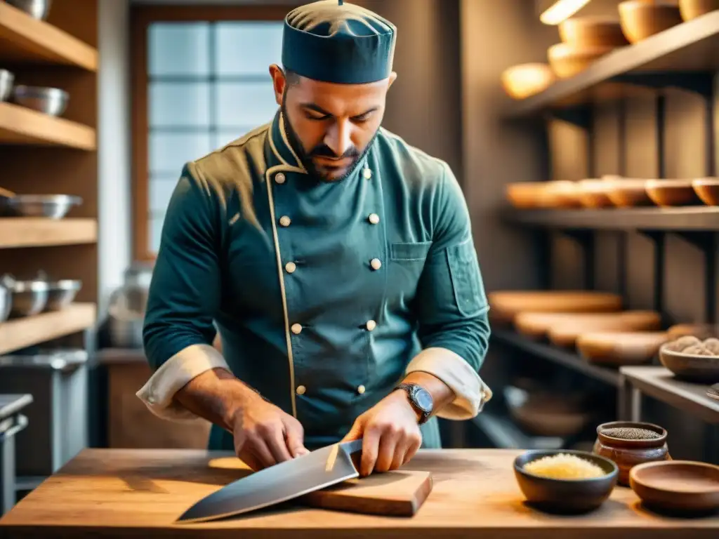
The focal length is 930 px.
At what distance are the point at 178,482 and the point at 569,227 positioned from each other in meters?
2.44

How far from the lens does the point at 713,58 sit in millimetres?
2504

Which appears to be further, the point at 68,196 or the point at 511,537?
the point at 68,196

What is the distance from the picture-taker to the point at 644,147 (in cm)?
330

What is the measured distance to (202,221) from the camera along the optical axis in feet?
5.60

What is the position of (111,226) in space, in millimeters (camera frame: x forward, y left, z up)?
(4699, 1250, 218)

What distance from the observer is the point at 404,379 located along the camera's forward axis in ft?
5.49

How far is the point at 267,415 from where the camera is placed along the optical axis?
1.51 m

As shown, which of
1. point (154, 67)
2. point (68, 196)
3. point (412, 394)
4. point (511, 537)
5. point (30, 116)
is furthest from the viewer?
point (154, 67)

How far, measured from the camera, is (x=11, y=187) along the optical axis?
174 inches

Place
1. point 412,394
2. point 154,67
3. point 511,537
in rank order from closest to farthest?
point 511,537 < point 412,394 < point 154,67

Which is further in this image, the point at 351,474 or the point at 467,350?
the point at 467,350

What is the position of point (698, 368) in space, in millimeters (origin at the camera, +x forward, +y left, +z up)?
(1964, -716, -210)

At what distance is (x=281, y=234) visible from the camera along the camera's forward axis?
5.70 feet

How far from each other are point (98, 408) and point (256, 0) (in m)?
2.26

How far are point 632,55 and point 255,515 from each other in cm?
185

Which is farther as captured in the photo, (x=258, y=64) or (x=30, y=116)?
(x=258, y=64)

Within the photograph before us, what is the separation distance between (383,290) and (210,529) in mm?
642

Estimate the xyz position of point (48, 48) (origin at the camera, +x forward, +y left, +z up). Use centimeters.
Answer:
(381, 127, 90)

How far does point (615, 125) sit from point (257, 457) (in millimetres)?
2510

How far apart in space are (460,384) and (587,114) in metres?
2.40

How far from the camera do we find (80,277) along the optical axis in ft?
14.6

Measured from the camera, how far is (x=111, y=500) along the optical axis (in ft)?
4.65
